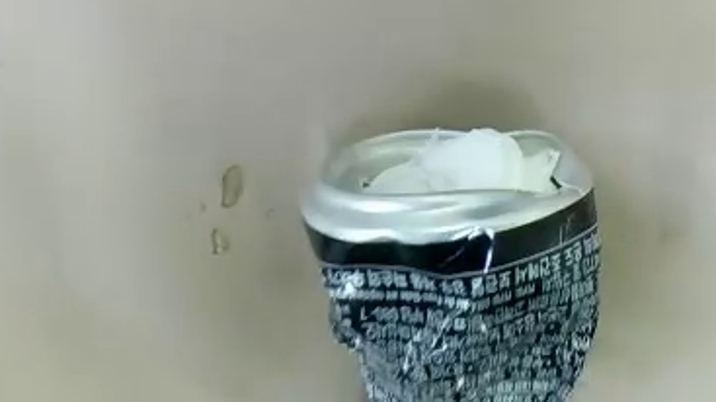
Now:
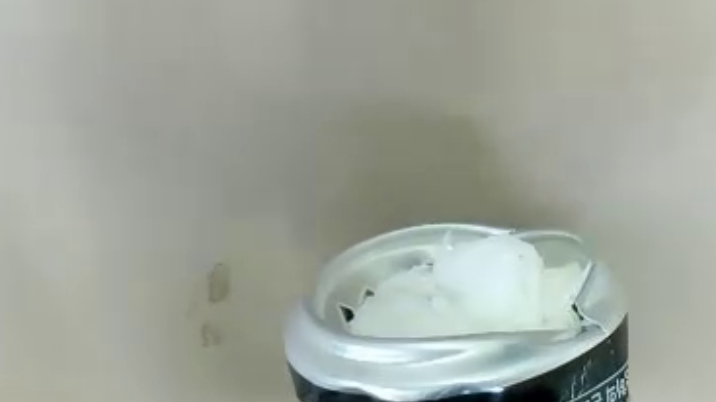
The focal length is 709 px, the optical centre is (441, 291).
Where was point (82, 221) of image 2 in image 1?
[100, 116]
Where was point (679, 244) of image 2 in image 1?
[711, 183]
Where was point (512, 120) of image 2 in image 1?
[543, 35]
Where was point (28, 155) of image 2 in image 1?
[52, 47]
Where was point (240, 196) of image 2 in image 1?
[261, 96]
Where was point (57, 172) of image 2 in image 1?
[79, 65]
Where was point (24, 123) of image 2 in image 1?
[51, 15]
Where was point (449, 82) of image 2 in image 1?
out of view
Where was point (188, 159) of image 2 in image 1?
[210, 56]
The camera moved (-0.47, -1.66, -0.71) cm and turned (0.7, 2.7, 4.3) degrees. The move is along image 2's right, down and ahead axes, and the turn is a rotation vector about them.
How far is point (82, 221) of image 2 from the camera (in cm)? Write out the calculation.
Same point in image 1: (100, 116)
Lens distortion: too large to triangulate
Depth ≈ 15.8 cm
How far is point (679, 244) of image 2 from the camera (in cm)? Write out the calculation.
Same point in image 1: (711, 183)
Lens distortion: too large to triangulate
Depth ≈ 17.1 cm
